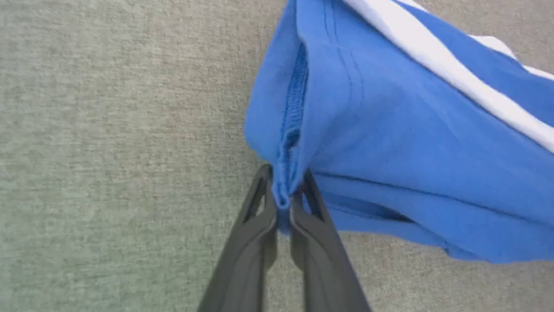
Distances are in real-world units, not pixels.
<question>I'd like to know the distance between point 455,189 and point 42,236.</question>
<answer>16.5 centimetres.</answer>
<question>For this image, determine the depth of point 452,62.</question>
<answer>15.8 centimetres.</answer>
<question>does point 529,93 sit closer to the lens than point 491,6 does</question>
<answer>Yes.</answer>
